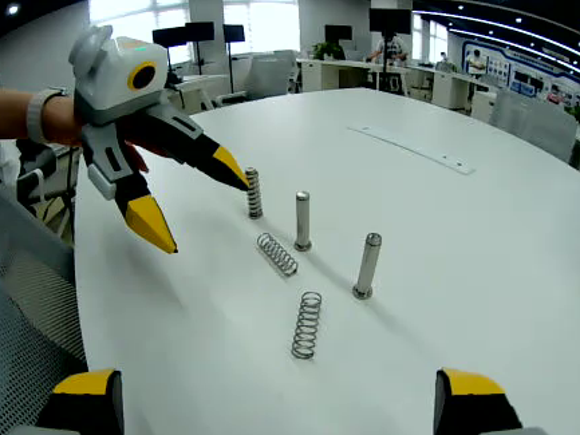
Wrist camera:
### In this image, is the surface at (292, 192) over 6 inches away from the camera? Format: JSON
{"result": true}

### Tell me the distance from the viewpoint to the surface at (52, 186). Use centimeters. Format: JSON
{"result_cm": 143.5}

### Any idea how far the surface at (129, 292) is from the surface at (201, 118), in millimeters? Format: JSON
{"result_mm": 657}

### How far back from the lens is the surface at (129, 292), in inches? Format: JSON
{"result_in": 9.0}

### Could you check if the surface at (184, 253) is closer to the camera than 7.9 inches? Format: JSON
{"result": false}

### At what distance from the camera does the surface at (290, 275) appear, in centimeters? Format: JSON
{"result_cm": 24.8}

